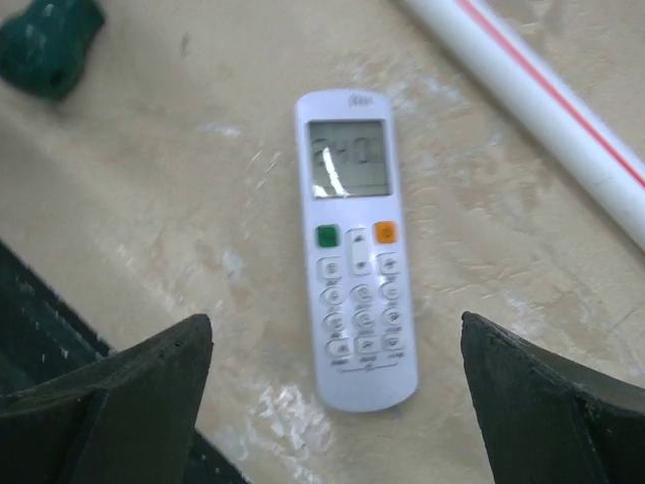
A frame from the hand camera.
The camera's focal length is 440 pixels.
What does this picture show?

A white remote control lies on a beige marbled surface between two dark gripper fingers, with a white tube with a red stripe and a dark green object nearby.

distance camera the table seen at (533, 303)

I'd say 20.5 centimetres.

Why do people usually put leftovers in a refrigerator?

The cold slows spoilage and keeps the food safe to eat for longer.

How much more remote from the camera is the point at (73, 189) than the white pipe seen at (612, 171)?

Looks like 4.8 centimetres.

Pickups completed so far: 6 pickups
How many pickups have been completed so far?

6 pickups

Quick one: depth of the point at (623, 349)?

Roughly 19.9 centimetres from the viewpoint.

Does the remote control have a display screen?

Yes, it has a display screen.

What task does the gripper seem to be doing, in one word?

Grasping

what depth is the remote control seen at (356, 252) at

Approximately 19.2 centimetres.

